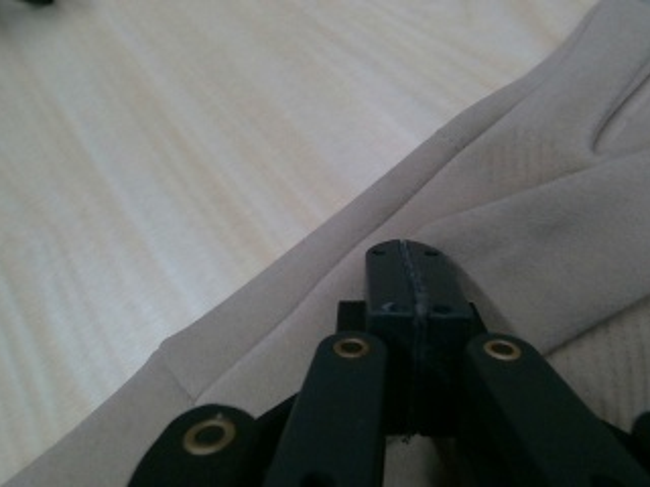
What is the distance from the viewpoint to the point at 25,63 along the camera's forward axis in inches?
7.14

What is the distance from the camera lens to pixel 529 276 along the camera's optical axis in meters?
0.090

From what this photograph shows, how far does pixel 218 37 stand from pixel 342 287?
0.117 metres

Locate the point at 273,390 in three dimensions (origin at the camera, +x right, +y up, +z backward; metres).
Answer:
(-0.010, -0.030, -0.091)

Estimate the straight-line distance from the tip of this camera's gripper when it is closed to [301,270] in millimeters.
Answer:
23

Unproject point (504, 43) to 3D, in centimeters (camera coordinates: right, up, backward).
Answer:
(5.9, 6.5, -13.9)

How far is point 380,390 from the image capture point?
0.196ft

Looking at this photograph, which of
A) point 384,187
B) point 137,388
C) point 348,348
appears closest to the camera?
point 348,348

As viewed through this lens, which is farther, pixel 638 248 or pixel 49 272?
pixel 49 272

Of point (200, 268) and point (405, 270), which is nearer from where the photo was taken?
point (405, 270)

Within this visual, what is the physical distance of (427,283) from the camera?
0.082m

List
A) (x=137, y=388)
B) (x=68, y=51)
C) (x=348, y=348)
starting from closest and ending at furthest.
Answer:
(x=348, y=348)
(x=137, y=388)
(x=68, y=51)

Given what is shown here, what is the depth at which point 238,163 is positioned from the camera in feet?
0.465

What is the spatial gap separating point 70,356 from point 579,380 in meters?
0.129

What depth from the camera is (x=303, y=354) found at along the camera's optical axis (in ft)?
0.305

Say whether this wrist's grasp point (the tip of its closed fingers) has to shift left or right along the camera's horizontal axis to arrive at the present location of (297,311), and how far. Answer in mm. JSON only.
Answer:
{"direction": "left", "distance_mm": 23}

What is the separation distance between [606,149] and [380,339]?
0.240ft

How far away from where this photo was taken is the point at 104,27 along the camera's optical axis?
180 mm

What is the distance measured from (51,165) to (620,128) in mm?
174

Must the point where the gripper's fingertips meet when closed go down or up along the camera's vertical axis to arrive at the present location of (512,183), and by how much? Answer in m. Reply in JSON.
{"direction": "up", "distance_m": 0.020}

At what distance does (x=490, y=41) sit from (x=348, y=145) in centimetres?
5.9

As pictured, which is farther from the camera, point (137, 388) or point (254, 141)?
point (254, 141)

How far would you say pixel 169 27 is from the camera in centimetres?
17.2

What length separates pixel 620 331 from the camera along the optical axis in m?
0.083

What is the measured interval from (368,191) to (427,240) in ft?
0.117

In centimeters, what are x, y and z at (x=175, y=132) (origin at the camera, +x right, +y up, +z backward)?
(-5.0, 3.7, -15.2)

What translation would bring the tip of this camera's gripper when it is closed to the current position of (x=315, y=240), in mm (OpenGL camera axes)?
(-19, 7, -15)
